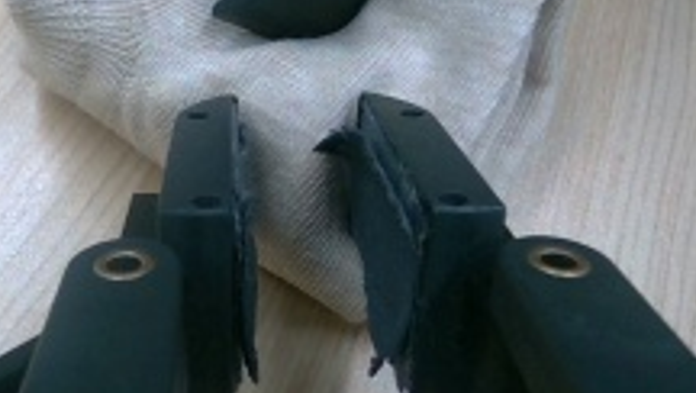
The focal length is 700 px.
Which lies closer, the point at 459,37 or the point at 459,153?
the point at 459,153

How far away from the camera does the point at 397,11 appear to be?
107 millimetres

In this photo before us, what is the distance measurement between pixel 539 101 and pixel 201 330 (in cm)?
8.4

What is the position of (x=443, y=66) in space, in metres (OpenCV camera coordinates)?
(0.013, -0.019, 0.103)

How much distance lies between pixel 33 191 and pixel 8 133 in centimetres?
1.4

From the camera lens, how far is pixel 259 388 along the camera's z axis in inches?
4.27

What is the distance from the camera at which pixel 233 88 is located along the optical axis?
0.096m

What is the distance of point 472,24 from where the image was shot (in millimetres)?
106

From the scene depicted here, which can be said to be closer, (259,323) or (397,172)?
(397,172)

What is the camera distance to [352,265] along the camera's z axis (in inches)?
3.80

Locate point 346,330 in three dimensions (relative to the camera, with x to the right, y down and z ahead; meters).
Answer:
(-0.001, 0.022, 0.116)

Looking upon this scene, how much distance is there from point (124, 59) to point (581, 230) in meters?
0.086

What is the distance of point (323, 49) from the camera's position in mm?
102

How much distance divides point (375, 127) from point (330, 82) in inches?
0.57

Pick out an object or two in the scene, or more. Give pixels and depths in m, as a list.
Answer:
- cloth (211, 53): 0.098 m

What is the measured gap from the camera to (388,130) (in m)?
0.085

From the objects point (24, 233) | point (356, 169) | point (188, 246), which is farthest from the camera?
point (24, 233)

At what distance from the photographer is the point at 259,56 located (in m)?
0.099
